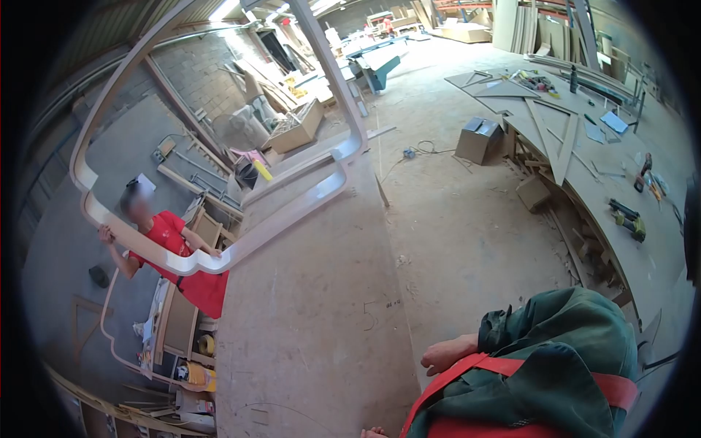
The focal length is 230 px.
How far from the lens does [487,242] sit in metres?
1.505

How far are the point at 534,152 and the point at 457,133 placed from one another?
1.016 m

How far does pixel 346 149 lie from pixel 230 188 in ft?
9.406

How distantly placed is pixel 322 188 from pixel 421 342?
1.157m

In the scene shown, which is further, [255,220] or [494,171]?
[494,171]

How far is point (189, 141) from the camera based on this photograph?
2.567 m

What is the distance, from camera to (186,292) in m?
1.204

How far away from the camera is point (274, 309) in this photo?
0.913 m

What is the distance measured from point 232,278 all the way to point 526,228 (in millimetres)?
2106

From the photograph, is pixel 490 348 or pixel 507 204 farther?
pixel 507 204

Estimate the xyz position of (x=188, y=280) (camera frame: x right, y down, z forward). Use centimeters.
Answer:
(-116.3, 35.5, 118.5)

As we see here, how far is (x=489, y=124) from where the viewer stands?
2.030 m

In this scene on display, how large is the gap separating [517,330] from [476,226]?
1455 mm

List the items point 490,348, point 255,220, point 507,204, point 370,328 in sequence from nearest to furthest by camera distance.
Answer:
1. point 490,348
2. point 370,328
3. point 255,220
4. point 507,204

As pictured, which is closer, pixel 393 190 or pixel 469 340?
pixel 469 340

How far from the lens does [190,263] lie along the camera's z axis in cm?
106.8

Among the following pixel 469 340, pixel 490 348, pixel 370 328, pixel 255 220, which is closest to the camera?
pixel 490 348

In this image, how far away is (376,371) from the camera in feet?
2.029

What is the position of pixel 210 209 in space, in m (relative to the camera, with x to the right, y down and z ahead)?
(-1.997, -0.247, 2.562)

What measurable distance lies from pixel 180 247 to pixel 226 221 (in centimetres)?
197.1

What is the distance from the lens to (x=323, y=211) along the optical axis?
1.168 meters

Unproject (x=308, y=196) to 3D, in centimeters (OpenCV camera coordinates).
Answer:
(-27.6, -17.3, 121.1)

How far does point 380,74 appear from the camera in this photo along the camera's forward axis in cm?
373.7
